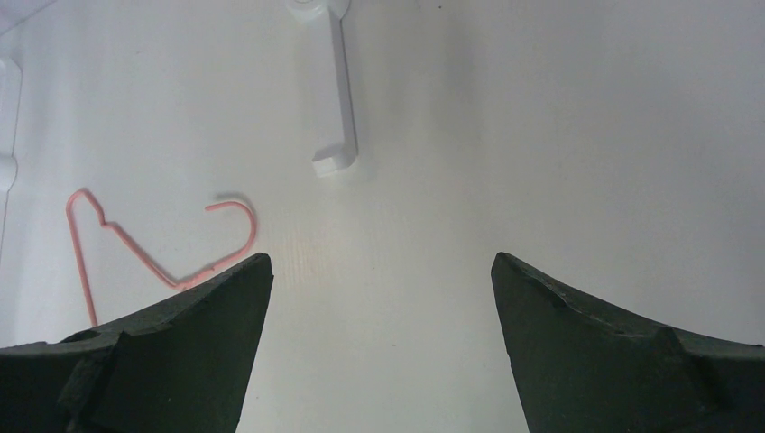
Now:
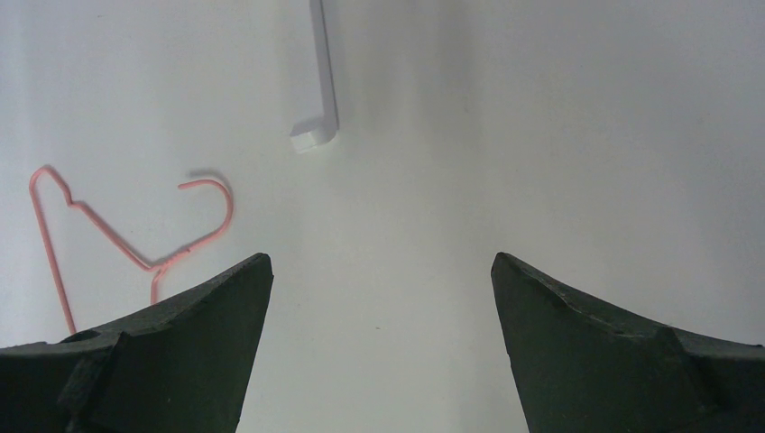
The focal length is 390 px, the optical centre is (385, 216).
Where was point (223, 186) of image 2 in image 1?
[247, 208]
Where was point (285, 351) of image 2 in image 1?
[303, 367]
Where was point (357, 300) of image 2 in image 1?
[374, 318]
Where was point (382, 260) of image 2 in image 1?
[397, 279]
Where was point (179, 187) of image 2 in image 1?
[205, 208]
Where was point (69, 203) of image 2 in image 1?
[102, 223]
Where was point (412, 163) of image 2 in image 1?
[427, 187]
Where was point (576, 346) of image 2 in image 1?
on the gripper
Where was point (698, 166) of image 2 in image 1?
[702, 189]
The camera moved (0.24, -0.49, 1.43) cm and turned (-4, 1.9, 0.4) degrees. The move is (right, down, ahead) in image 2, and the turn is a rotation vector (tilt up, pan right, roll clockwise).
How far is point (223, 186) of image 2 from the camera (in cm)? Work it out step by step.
In image 1: (247, 208)
Lens distortion: small
Corrected for the turn = (247, 208) rotated by (4, -1.9, -0.4) degrees = (232, 181)
Shift in x = 232 - 223 = 9 px, too small to triangulate
Depth: about 33.8 cm
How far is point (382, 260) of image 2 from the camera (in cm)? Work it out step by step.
In image 1: (397, 279)
Lens distortion: small
Corrected for the turn = (397, 279) rotated by (4, -1.9, -0.4) degrees = (384, 251)
Shift in y = 251 - 260 = -9 px, too small to triangulate
Depth: about 27.9 cm
